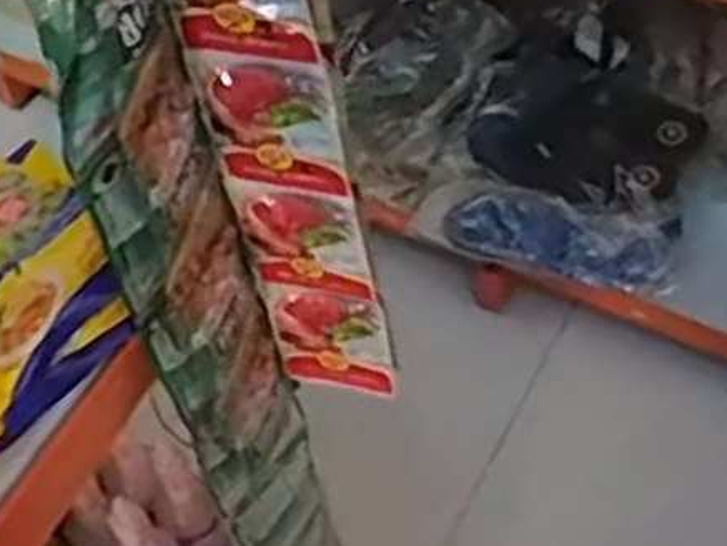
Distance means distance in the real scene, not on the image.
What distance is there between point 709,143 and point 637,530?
53.4 centimetres

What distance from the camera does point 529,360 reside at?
1589 millimetres

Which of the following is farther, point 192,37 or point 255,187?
point 255,187

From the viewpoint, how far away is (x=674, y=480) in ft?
5.245

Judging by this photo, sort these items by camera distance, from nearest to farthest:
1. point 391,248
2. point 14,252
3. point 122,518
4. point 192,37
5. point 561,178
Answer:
point 192,37, point 14,252, point 122,518, point 561,178, point 391,248

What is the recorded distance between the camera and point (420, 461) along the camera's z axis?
5.572 ft

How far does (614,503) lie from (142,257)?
1228mm

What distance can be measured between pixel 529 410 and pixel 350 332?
102.0 cm

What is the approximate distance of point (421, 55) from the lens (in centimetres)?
149.2

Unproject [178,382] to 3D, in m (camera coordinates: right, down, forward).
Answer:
(-0.095, 0.056, 0.611)

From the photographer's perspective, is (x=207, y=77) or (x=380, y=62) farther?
(x=380, y=62)

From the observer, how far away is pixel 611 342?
60.30 inches

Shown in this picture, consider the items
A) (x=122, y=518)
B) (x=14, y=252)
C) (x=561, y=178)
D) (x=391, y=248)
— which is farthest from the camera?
(x=391, y=248)

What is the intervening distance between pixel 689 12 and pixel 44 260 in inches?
43.08

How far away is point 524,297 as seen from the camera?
153.5cm

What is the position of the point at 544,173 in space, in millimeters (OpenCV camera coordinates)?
(211, -117, 1416)

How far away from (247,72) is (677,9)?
3.502ft

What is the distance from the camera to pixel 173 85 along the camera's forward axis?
0.518 metres

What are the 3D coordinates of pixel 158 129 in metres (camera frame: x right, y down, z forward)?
(-0.088, -0.062, 0.508)

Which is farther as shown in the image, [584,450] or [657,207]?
[584,450]

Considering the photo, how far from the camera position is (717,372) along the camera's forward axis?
1.503 meters

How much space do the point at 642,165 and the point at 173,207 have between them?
1.014m

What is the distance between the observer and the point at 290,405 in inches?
27.97
